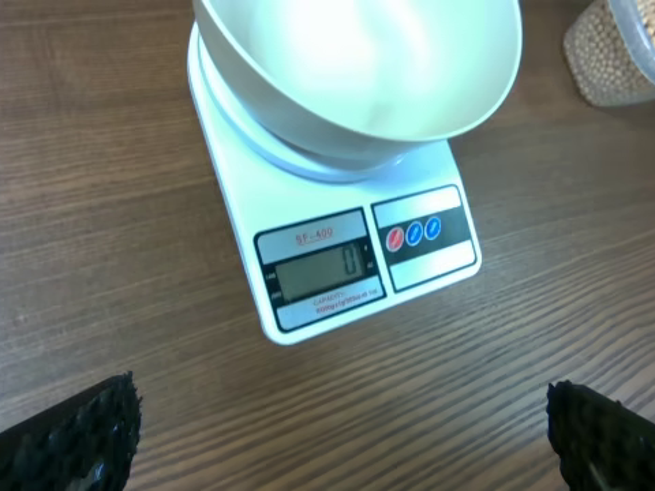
[request] Does the TCP fall short of the scale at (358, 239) after 22 cm along its heading? Reply YES or NO.
[reply] NO
[request] What left-right shift would put the TCP in line with the scale?
[reply] right by 0.2 cm
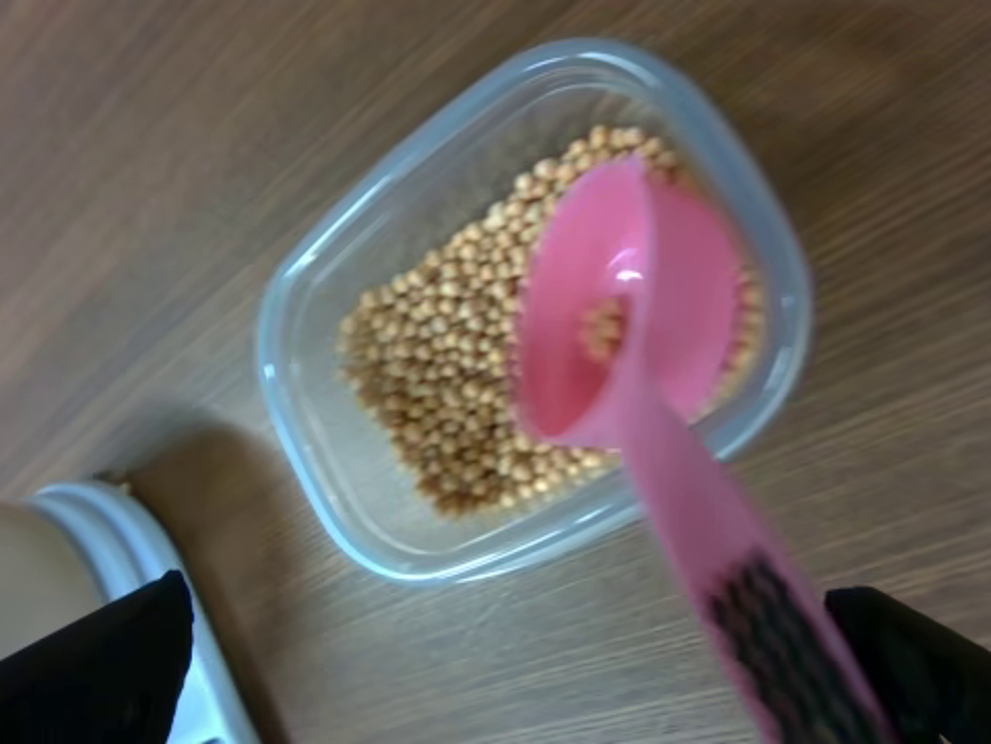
[request] Does the TCP fall short of the bowl at (579, 83) after 6 cm along its heading? Reply YES or NO.
[reply] YES
[request] What left-right shift would put the TCP in line with the pink plastic scoop?
[reply] right by 3.4 cm
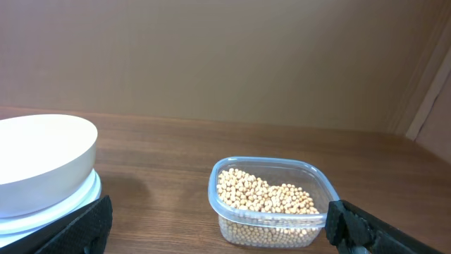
[request] Does the TCP fall short of the white bowl at (47, 141) after 45 cm along its heading? Reply YES or NO.
[reply] NO
[request] What left-right shift would put the TCP in line with the white bowl at (47, 141)?
[reply] left by 27.3 cm
